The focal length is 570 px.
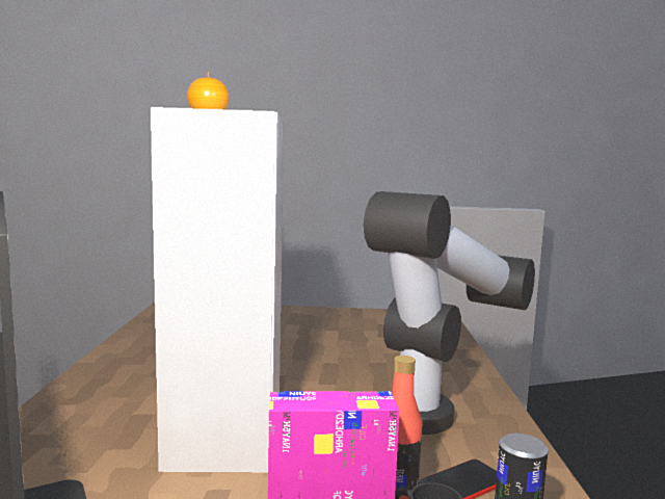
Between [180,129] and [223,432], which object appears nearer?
[180,129]

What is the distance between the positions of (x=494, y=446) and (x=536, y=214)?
1821 mm

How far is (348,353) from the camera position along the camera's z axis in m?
1.500

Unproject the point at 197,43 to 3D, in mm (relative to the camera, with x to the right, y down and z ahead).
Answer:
(-647, -992, 2725)

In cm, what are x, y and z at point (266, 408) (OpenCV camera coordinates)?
(-10.6, 25.5, 91.3)

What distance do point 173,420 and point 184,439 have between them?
0.120 feet

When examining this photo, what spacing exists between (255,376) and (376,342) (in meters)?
0.741

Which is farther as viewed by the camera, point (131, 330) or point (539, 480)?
point (131, 330)

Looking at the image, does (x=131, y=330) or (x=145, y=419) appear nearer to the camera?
(x=145, y=419)

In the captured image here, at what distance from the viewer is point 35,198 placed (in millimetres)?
2621

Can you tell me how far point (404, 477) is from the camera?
0.815m

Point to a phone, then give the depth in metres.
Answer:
(467,478), 0.917 metres

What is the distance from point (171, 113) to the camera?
0.832 m

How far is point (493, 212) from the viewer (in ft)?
8.711

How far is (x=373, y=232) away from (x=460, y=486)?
1.417 ft

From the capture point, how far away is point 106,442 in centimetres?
101.1

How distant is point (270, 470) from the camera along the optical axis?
0.688 m

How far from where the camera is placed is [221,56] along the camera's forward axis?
9.083ft
